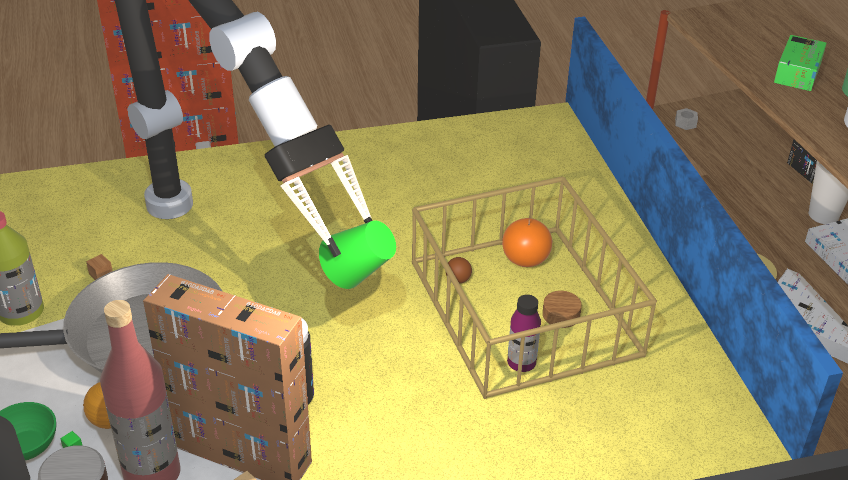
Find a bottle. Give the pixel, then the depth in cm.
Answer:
(521,324), 163.1 cm

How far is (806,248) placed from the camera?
6.190ft

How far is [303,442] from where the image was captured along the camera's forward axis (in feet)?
4.916

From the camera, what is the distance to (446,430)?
1598 mm

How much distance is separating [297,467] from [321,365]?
0.721 feet

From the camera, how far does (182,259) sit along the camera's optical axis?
1869 mm

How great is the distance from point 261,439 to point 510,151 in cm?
85.8

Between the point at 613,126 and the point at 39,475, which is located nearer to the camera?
the point at 39,475

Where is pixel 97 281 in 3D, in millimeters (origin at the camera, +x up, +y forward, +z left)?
(-64, 1759, 504)

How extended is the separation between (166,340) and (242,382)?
0.110 metres

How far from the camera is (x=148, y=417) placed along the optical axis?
1417 millimetres

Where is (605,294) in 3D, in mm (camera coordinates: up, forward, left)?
(-86, 1807, -288)

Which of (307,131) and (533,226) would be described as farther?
(533,226)

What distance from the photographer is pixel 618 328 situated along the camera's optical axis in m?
1.651

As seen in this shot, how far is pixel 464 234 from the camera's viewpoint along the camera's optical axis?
193.0 centimetres

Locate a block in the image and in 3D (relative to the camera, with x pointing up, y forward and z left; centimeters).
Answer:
(99, 266), at (-4.2, 181.0, 51.5)

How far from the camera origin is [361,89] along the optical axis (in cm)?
377.0

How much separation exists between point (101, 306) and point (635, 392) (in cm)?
82.1
